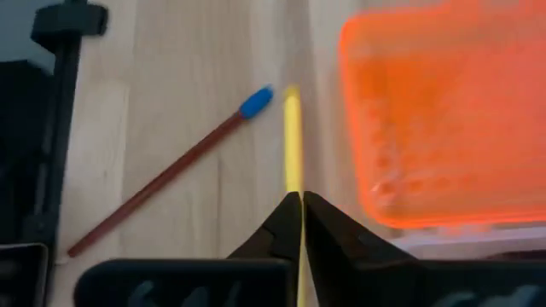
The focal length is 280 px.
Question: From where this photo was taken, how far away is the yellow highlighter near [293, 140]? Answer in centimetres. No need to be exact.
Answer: Around 18 cm.

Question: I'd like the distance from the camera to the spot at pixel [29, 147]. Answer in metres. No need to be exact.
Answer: Its depth is about 0.19 m.

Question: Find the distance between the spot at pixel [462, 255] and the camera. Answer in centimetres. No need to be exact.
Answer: It's roughly 15 cm from the lens.

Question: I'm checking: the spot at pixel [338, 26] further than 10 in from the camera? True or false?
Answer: False.

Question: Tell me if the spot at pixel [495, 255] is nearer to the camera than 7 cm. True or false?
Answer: False.

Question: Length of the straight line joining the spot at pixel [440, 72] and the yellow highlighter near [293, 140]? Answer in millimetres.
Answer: It comes to 105 mm.

